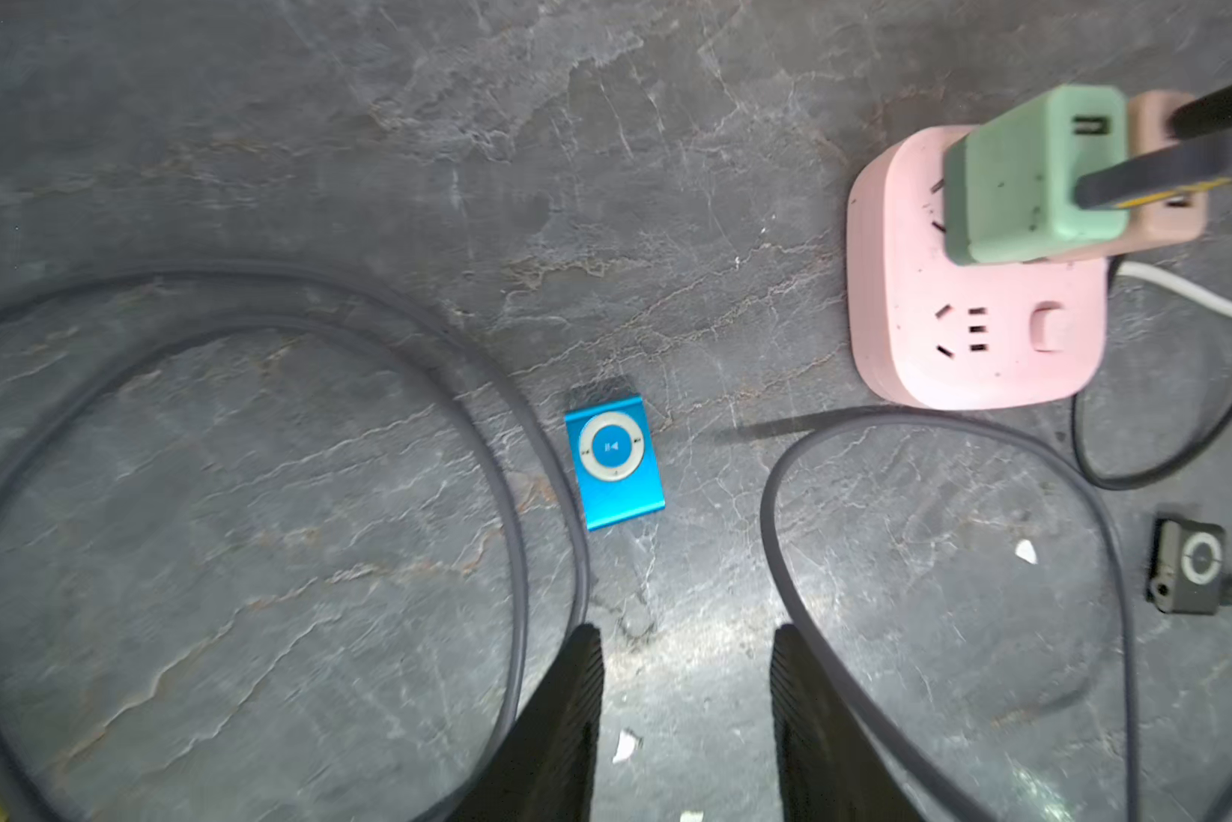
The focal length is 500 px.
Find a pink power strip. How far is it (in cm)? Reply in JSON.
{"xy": [965, 336], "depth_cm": 18.3}
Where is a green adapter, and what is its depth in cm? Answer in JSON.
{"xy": [1015, 168], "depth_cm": 14.9}
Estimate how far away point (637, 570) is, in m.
0.19
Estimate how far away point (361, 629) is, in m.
0.17
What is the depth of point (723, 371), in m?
0.20
